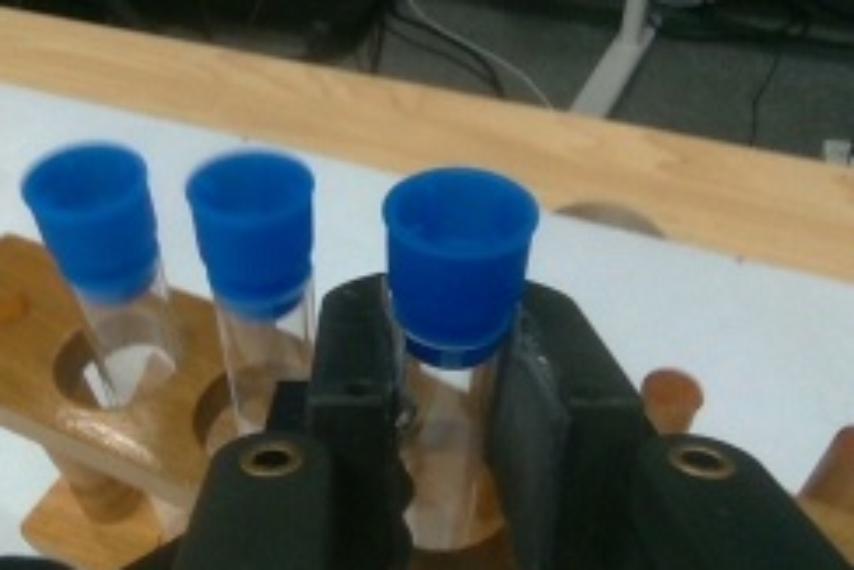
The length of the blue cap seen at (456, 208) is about 0.02 m.
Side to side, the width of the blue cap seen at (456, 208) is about 0.01 m.
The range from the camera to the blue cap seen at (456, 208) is 0.07 m.
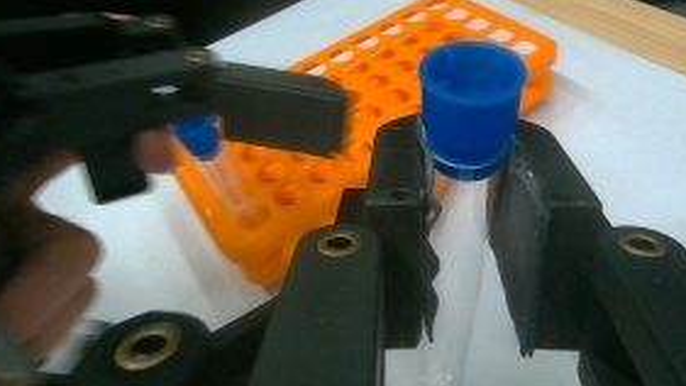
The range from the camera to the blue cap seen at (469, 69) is 0.07 m.
